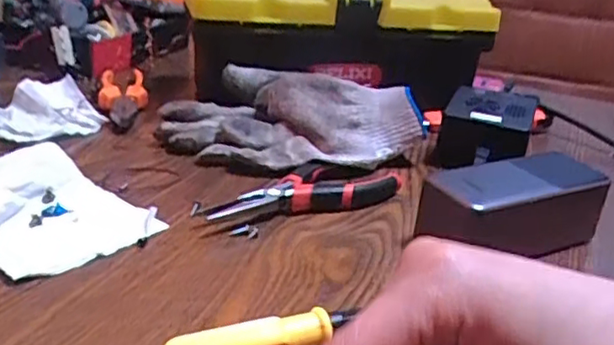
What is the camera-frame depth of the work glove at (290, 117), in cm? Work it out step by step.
Edges: (159, 108), (424, 135)
Physical span across the view ≈ 23.2 cm
Span in the image = √((424 - 159)² + (135 - 108)²) = 266 px
Focal length ≈ 620 px
Depth = focal length × physical span / span in the image = 620 × 23.2 / 266 = 54.1 cm
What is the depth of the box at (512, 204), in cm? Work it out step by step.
Edges: (423, 181), (600, 215)
Physical span across the view ≈ 12.4 cm
Span in the image = √((600 - 423)² + (215 - 181)²) = 180 px
Depth = focal length × physical span / span in the image = 620 × 12.4 / 180 = 42.7 cm
